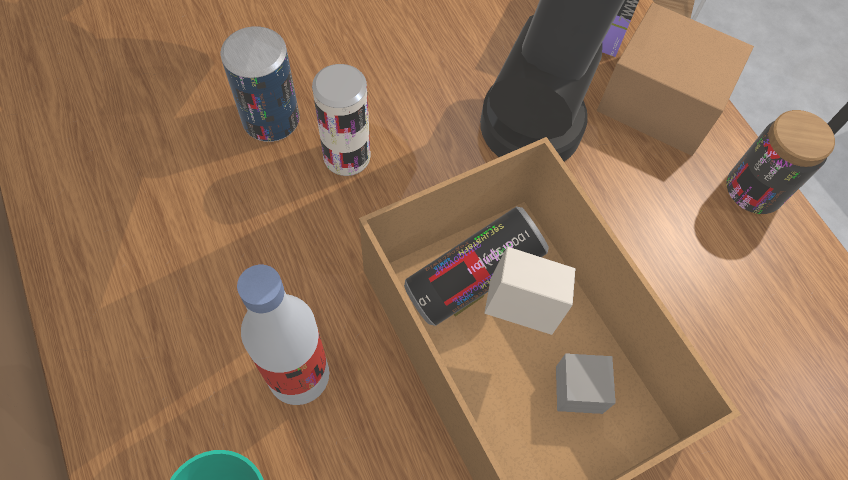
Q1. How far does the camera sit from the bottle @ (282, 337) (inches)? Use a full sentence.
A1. In camera coordinates, the bottle @ (282, 337) has a depth of 21.3 inches.

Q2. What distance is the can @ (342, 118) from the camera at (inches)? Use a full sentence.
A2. The distance from the camera to the can @ (342, 118) is 27.5 inches.

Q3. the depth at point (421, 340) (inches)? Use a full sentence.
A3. The depth of point (421, 340) is 24.0 inches.

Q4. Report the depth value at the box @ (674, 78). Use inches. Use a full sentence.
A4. Seen from the camera, the box @ (674, 78) lies at a depth of 30.3 inches.

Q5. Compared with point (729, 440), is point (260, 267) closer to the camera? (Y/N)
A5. Y

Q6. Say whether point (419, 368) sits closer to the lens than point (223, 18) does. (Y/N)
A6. Y

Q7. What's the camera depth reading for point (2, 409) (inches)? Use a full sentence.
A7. The image puts point (2, 409) at a depth of 23.6 inches.

